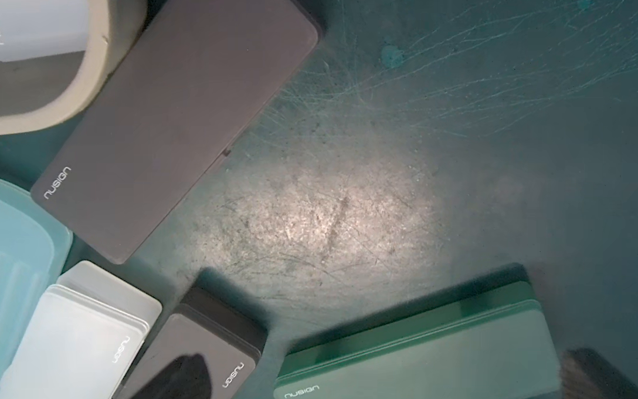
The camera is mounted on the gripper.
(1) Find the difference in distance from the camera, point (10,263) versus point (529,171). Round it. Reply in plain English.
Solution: Roughly 7cm farther from the camera.
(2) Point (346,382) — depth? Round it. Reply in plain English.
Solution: Its depth is about 29cm.
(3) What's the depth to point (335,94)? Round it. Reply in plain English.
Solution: 23cm from the camera.
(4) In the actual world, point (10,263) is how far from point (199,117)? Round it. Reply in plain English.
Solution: The distance is about 17cm.
